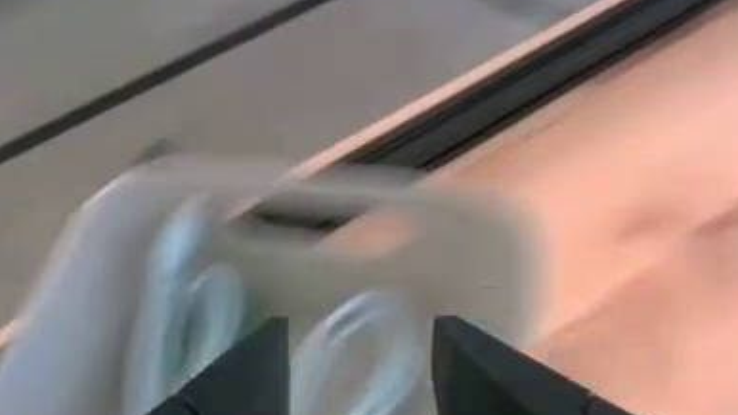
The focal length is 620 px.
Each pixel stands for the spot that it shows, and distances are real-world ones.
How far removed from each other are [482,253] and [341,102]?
5.093ft

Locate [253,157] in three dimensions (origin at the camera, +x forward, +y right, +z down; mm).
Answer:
(1597, -303, -128)

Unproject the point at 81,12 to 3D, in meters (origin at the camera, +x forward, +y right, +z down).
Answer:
(2.145, -1.026, -0.695)

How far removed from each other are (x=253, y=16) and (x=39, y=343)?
199.4 cm

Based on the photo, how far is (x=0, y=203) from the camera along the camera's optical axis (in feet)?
5.12

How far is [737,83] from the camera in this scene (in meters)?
0.33

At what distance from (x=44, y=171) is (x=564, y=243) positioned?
167.2cm

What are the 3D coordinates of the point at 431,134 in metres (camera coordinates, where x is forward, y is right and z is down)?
(0.307, 0.029, -0.035)

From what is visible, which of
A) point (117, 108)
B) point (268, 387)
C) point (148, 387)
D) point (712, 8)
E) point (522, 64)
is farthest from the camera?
point (117, 108)

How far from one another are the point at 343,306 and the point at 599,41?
216 mm

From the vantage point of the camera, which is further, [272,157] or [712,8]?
[272,157]

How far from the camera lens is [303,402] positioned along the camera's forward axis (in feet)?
0.68

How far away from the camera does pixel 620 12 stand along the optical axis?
0.35 m

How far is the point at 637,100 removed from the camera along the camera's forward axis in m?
0.33

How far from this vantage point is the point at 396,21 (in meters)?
1.93

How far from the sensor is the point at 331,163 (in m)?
0.30

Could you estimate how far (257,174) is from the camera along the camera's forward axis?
0.20m

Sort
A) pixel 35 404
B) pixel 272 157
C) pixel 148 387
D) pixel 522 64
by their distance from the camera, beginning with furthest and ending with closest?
pixel 272 157 → pixel 522 64 → pixel 148 387 → pixel 35 404

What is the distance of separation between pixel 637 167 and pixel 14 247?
60.56 inches

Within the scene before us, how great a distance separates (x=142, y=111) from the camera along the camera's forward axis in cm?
176.0

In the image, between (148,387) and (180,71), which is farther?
(180,71)

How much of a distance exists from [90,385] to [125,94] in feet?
5.92

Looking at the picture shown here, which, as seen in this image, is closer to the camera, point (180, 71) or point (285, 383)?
point (285, 383)
